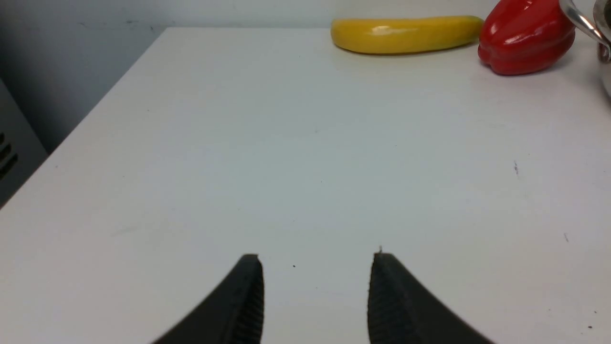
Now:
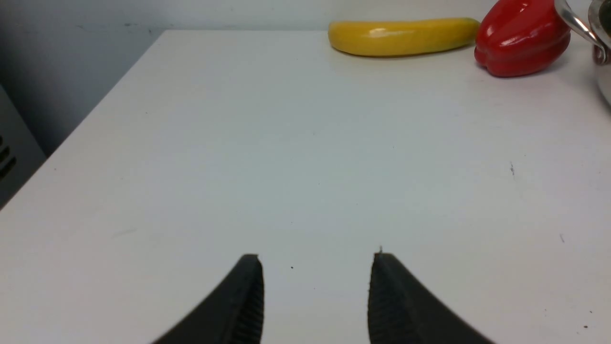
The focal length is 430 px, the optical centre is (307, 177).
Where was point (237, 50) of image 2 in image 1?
[239, 48]
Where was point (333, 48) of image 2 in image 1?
[336, 45]
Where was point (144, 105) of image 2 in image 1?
[146, 103]
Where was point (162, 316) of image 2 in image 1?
[163, 314]
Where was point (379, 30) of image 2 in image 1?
[382, 28]
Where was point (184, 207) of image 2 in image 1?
[186, 205]
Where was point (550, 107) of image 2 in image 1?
[554, 105]
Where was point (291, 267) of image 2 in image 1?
[293, 266]
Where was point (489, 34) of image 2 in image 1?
[492, 32]
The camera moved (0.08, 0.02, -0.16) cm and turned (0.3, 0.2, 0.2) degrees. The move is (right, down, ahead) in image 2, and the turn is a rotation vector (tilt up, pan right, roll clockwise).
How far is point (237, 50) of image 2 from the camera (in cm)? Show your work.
In image 1: (239, 48)
Lens distortion: small
Without the rotation = (239, 48) rotated by (-0.3, -0.2, -0.2) degrees = (237, 51)
Disparity in y = 51 - 50 = 1 px, too small to triangulate
Estimated depth ≈ 52.0 cm
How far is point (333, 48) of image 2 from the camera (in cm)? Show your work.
In image 1: (336, 45)
Lens distortion: small
Without the rotation = (336, 45) rotated by (-0.3, -0.2, -0.2) degrees = (334, 47)
Disparity in x = 334 - 333 = 1 px, too small to triangulate
Estimated depth ≈ 51.4 cm
